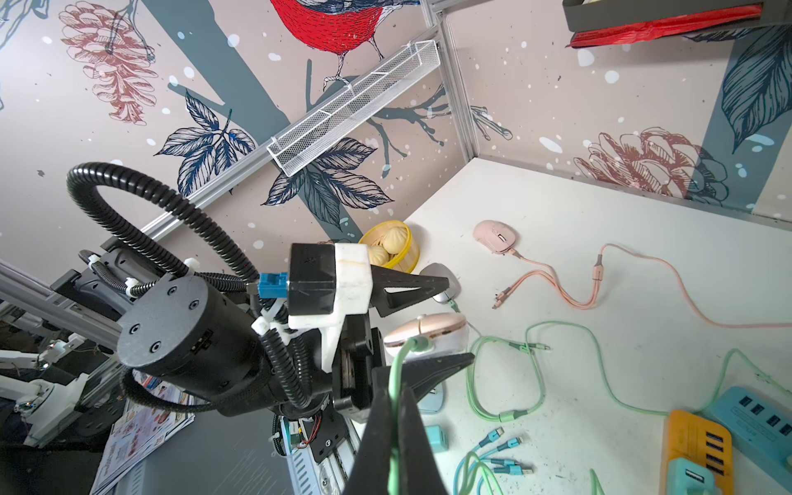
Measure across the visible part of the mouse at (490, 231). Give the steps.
Real size ~ 9.0 cm
Edges: (479, 223), (511, 247)
Apparent size = sqrt((511 - 479)**2 + (247 - 223)**2) = 40 px
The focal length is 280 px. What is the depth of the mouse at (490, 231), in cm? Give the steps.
Distance from the camera = focal length * real size / apparent size = 280 * 9.0 / 40 = 63.0 cm
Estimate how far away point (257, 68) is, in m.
0.582
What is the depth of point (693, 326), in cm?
40.1
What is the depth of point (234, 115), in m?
0.589
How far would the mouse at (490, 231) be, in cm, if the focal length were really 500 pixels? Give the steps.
Distance from the camera = focal length * real size / apparent size = 500 * 9.0 / 40 = 112.5 cm
